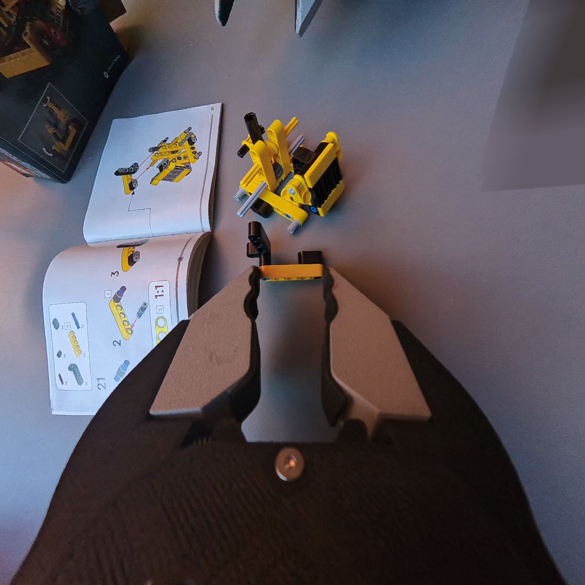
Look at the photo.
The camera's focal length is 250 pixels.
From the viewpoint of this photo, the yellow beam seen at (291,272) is fifteen centimetres away.
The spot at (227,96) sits twenty-one centimetres from the camera.
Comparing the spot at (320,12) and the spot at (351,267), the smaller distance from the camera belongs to the spot at (351,267).
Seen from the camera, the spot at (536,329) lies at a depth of thirteen centimetres.
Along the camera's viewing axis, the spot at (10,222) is twenty-one centimetres out.
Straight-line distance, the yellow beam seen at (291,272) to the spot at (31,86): twenty-three centimetres.
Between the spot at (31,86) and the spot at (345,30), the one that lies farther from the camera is the spot at (345,30).
